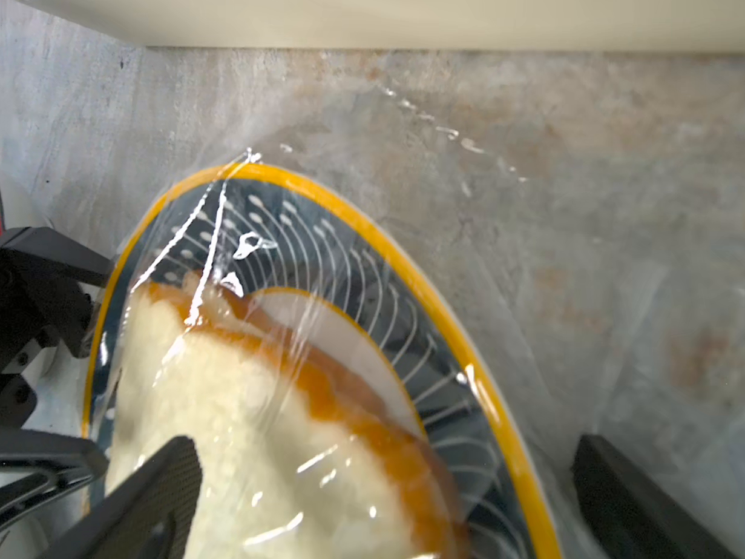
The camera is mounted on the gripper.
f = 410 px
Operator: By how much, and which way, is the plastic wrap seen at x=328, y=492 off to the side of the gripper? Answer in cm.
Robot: left: 1.6 cm
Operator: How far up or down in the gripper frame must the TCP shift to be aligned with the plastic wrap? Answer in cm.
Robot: down: 0.6 cm
